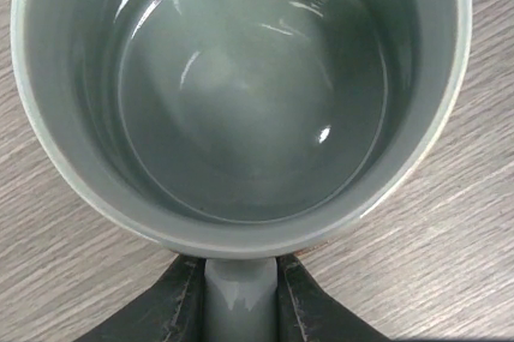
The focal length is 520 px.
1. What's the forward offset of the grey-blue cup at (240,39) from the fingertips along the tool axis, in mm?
47
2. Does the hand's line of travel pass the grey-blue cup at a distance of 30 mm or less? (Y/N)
N
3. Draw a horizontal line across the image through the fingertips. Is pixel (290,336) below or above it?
below
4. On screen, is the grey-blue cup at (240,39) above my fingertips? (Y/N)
Y
